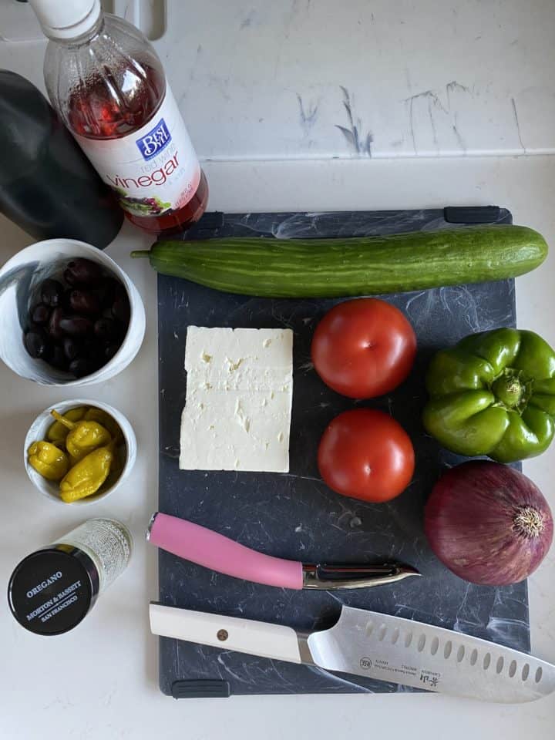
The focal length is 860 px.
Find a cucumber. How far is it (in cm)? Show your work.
Position in the image: (353, 263)
Endpoints: (131, 253), (544, 253)
Size in pixels = 544 - 131 = 413 px
Real size ≈ 30.2 cm
Distance from the camera = focal length · real size / size in pixels = 860 · 30.2 / 413 = 62.9 cm
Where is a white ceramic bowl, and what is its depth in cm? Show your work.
Position in the image: (41, 435)
Endpoints: (23, 460), (136, 438)
Size in pixels = √((136 - 23)² + (460 - 438)²) = 115 px
Real size ≈ 8.2 cm
Distance from the camera = focal length · real size / size in pixels = 860 · 8.2 / 115 = 61.3 cm
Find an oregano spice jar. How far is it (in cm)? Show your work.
Position in the image: (68, 576)
Endpoints: (17, 619), (125, 526)
Size in pixels = √((125 - 17)² + (619 - 526)²) = 143 px
Real size ≈ 9.3 cm
Distance from the camera = focal length · real size / size in pixels = 860 · 9.3 / 143 = 55.9 cm
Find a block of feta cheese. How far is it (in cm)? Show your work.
Position in the image: (237, 400)
Endpoints: (230, 469), (244, 329)
Size in pixels = √((244 - 230)² + (469 - 329)²) = 141 px
Real size ≈ 10.3 cm
Distance from the camera = focal length · real size / size in pixels = 860 · 10.3 / 141 = 62.8 cm
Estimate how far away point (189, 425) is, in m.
0.626
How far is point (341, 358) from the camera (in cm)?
60.1
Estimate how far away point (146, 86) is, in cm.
54.0
